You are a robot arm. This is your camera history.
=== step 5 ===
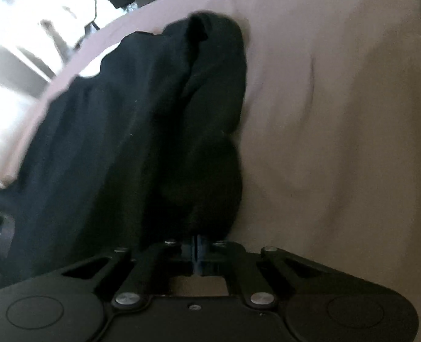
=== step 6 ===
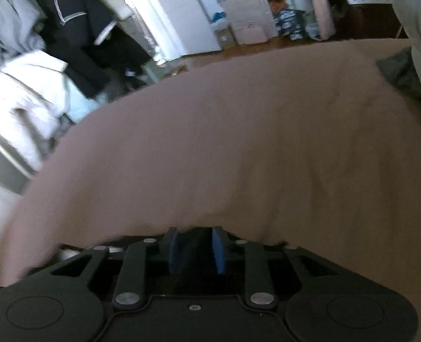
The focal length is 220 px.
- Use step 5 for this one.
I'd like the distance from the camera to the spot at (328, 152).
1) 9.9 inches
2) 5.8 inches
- 2)
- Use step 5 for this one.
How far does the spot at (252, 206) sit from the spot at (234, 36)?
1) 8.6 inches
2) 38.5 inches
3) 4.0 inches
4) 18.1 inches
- 1)
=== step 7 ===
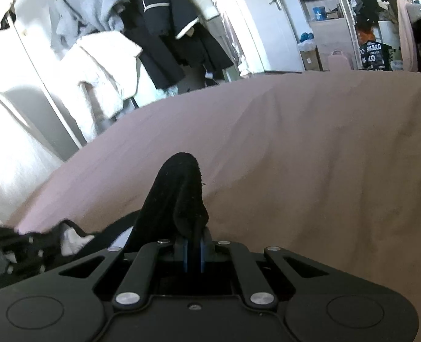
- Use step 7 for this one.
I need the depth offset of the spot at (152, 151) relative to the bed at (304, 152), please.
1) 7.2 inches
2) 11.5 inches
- 1)
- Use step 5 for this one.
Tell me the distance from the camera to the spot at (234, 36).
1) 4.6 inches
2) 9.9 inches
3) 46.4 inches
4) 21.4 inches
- 2)
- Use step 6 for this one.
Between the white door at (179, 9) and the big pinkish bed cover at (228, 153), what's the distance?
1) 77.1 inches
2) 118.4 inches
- 2)
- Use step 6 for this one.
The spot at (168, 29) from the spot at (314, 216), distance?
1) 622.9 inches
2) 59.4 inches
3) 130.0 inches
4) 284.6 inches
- 3)
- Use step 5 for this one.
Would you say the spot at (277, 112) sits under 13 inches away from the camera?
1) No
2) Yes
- 2)
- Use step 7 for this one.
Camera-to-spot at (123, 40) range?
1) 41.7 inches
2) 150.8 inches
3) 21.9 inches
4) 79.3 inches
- 1)
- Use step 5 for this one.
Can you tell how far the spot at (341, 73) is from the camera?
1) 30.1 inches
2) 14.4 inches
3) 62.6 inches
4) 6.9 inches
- 4)
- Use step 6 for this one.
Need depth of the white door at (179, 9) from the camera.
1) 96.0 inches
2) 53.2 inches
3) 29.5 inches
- 1)
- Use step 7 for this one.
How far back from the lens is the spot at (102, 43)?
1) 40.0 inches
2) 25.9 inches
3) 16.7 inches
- 1)
